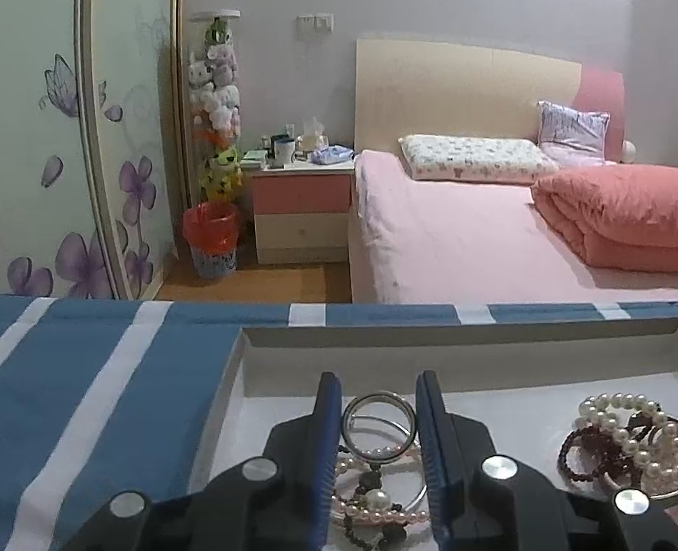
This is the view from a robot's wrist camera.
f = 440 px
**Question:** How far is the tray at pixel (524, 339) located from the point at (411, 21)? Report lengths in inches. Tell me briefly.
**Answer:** Best guess: 79.0 inches.

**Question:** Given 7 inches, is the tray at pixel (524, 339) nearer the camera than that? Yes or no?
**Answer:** no

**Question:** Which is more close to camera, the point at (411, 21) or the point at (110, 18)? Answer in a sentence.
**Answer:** That would be the point at (110, 18).

